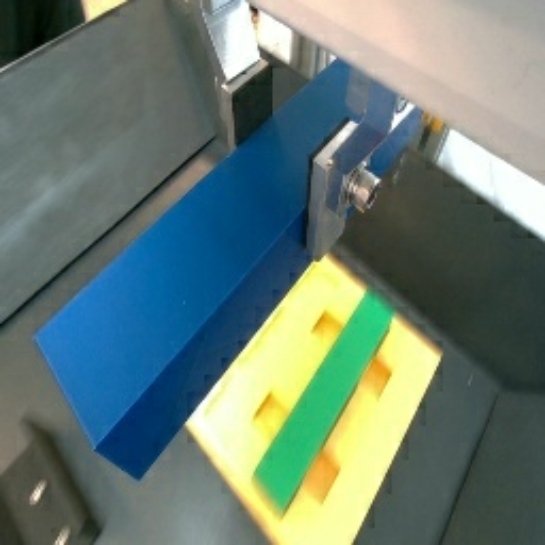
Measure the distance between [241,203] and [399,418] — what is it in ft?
0.968

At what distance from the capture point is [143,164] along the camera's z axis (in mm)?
545

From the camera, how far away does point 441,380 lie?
422 mm

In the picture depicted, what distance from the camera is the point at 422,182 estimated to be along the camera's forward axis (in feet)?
1.213

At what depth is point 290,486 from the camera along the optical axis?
0.299 meters

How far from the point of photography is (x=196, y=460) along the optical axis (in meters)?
0.383

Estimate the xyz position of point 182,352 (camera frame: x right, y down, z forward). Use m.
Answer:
(-0.028, 0.020, 0.109)

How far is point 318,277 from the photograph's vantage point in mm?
432

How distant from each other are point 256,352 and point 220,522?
142mm

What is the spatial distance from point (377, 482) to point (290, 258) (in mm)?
260

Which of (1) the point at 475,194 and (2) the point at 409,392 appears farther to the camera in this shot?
(2) the point at 409,392

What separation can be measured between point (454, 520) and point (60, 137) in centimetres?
62.2

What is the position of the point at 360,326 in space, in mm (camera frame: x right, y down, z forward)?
(104, 45, 366)

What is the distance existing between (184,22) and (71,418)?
18.72 inches

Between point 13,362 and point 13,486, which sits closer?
point 13,486

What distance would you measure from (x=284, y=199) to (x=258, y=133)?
0.114ft

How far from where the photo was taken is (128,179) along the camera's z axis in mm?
534

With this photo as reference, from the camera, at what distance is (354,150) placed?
0.121 metres

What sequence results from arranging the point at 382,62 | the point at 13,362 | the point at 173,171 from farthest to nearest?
the point at 173,171 > the point at 13,362 > the point at 382,62

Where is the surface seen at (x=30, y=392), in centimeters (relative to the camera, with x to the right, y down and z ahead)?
(-29.8, 11.5, 41.6)

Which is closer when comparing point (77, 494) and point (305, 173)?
point (305, 173)

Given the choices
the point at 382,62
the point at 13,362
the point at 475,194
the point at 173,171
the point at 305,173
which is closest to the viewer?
the point at 382,62

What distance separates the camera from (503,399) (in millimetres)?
397
